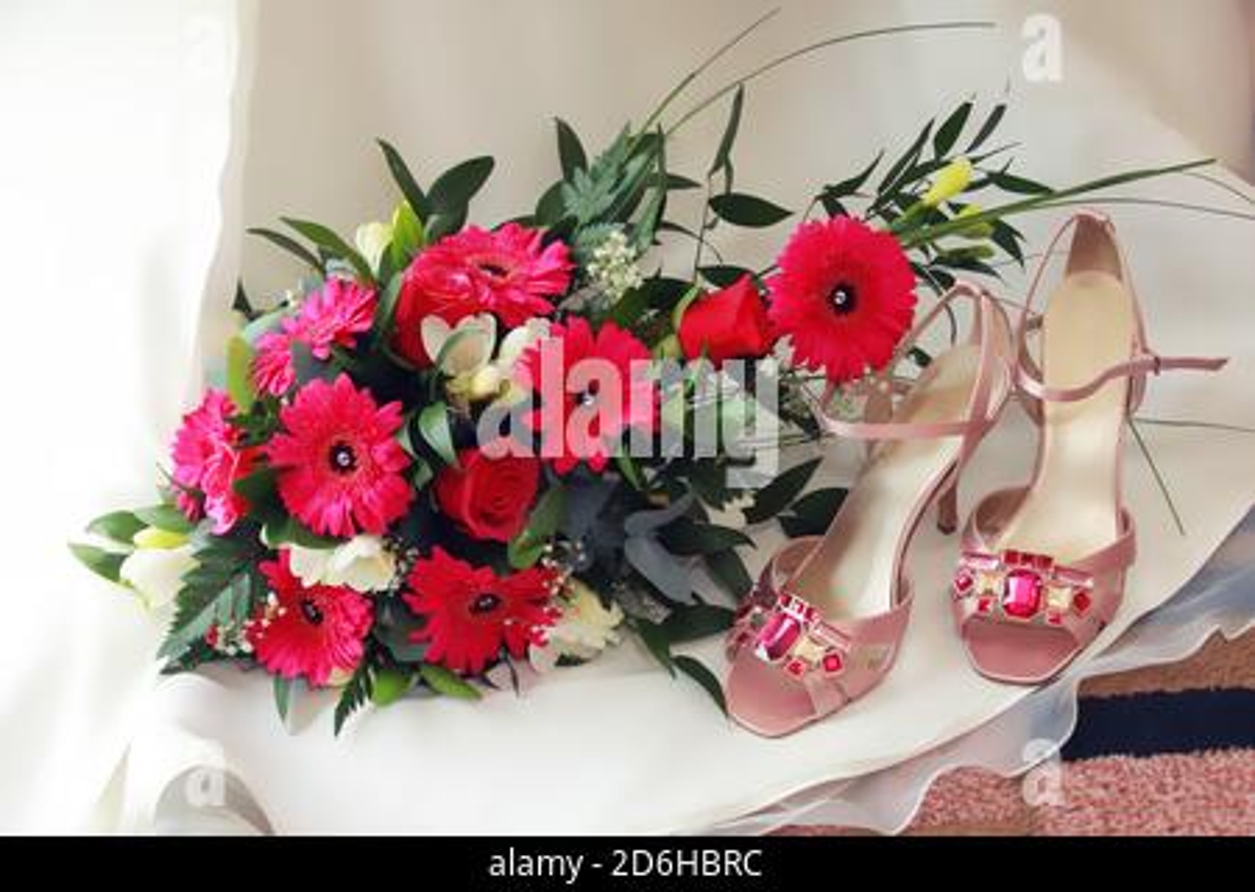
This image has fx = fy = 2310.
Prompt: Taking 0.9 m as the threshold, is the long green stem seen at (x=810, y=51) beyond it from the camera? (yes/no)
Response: yes

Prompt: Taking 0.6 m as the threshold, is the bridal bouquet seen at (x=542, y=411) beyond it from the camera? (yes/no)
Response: yes

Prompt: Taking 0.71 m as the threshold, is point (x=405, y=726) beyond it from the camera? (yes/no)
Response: yes

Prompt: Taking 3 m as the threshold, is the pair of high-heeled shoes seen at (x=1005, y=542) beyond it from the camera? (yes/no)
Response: no

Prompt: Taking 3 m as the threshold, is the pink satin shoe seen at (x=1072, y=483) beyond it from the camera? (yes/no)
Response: no

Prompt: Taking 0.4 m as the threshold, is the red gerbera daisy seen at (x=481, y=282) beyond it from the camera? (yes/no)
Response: yes

